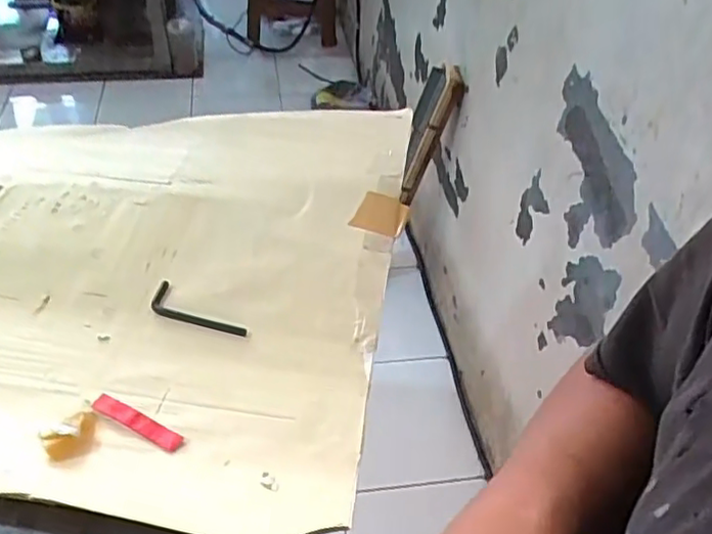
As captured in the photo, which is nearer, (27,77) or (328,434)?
(328,434)

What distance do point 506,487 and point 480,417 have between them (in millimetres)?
1113

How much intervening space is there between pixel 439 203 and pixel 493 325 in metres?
0.41

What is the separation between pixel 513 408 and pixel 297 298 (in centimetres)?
72.5

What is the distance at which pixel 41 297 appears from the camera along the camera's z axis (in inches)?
19.04

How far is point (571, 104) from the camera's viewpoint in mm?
875

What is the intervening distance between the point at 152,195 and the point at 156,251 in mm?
64

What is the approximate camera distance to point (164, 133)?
0.66m

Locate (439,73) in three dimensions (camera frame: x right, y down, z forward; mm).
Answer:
(168, -391, 1328)

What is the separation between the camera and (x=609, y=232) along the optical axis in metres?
0.81

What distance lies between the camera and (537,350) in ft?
3.43

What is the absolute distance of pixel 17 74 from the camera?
254.8 centimetres

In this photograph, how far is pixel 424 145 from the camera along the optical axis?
1.34 m

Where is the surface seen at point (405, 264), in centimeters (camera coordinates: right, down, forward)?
(12.9, -0.7, 171.3)

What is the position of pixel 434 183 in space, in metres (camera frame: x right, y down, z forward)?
(0.178, -0.189, 1.494)

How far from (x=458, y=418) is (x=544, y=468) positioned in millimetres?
1125

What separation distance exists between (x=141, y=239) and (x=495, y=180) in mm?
817

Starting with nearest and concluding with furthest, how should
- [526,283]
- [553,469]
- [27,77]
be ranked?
1. [553,469]
2. [526,283]
3. [27,77]

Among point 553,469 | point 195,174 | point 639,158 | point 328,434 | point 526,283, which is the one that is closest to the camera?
point 553,469

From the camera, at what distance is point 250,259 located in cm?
50.8

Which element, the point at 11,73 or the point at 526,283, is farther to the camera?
the point at 11,73

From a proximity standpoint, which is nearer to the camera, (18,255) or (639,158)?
(18,255)

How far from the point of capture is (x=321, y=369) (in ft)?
1.47
